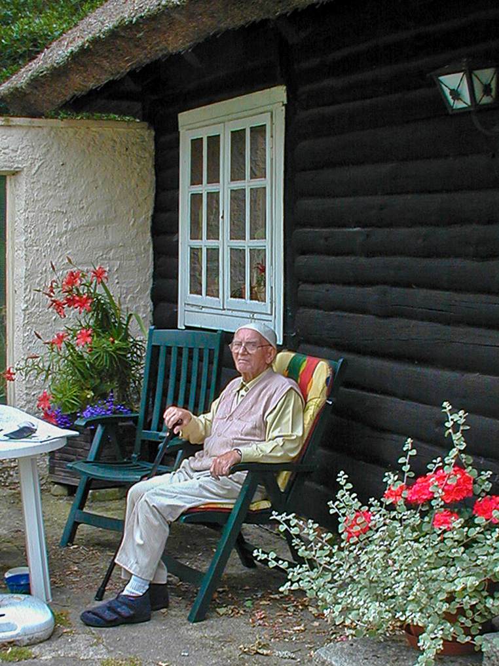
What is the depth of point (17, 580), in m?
4.188
